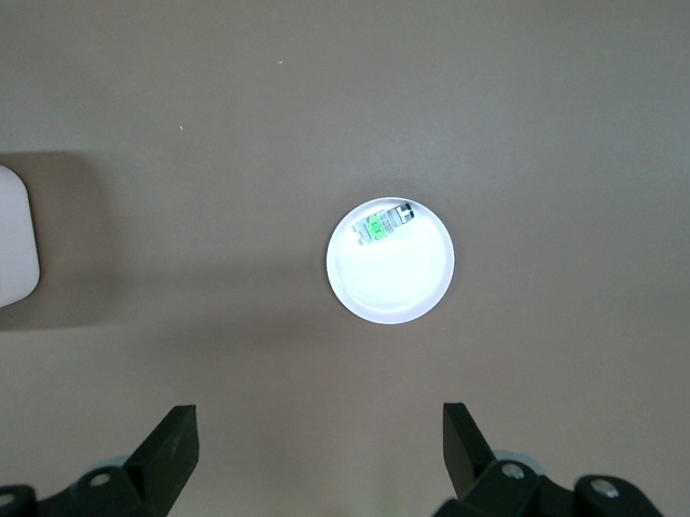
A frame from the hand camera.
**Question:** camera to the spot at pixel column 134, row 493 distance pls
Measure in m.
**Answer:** about 0.10 m

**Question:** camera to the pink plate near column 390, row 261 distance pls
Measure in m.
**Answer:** about 0.62 m

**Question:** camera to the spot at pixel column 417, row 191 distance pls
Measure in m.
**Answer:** about 0.61 m

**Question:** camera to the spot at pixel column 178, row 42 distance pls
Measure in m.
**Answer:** about 0.57 m

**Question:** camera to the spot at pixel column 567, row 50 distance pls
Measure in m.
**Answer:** about 0.58 m

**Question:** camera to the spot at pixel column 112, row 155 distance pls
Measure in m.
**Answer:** about 0.59 m

